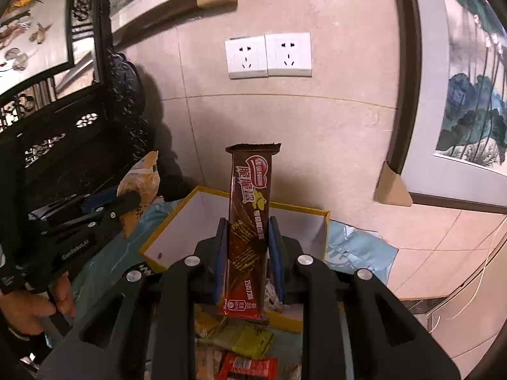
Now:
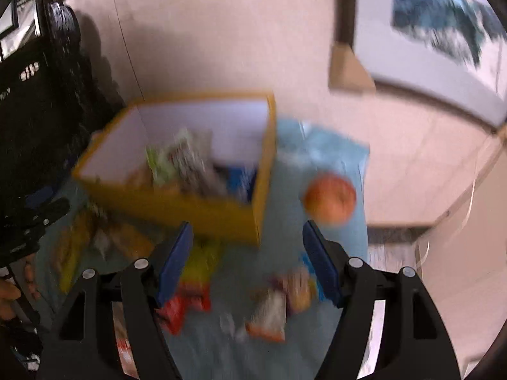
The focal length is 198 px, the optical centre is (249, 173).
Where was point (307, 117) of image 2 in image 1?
[350, 219]
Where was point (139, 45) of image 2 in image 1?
[205, 128]
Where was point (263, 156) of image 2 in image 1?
hidden
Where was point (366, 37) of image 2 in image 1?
[414, 160]
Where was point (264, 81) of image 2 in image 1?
[320, 188]
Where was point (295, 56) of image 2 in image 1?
[350, 170]
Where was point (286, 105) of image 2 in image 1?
[334, 209]
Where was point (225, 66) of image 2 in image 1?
[287, 170]
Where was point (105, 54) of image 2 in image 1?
[167, 122]
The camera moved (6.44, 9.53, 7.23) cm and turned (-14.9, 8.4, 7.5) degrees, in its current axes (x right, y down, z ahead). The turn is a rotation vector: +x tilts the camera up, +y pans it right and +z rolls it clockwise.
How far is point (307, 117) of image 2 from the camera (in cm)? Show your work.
Match in image 1: (350, 219)
Lens distortion: too large to triangulate
Depth by eye ~ 44.0 cm
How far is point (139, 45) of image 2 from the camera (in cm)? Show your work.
Match in image 1: (205, 128)
Lens distortion: too large to triangulate
Depth by eye ~ 34.6 cm
